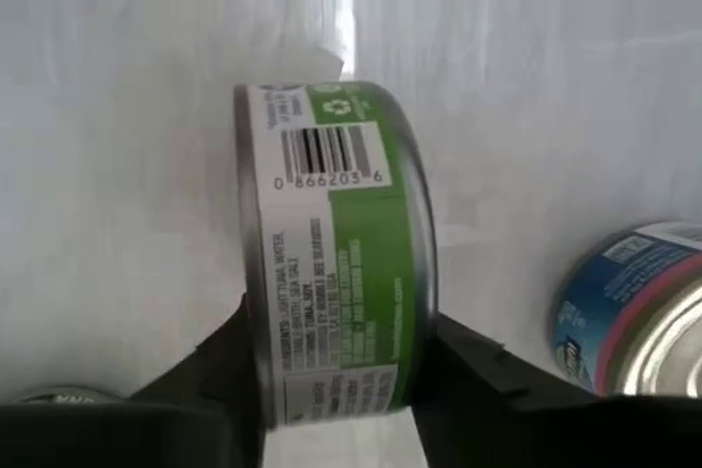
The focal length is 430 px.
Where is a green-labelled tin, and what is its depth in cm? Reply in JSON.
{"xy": [337, 252], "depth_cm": 7.0}
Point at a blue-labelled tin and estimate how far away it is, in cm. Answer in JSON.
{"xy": [648, 312], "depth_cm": 13.6}
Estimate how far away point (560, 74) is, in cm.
14.8
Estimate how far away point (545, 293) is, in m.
0.170
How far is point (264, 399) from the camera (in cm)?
7.6
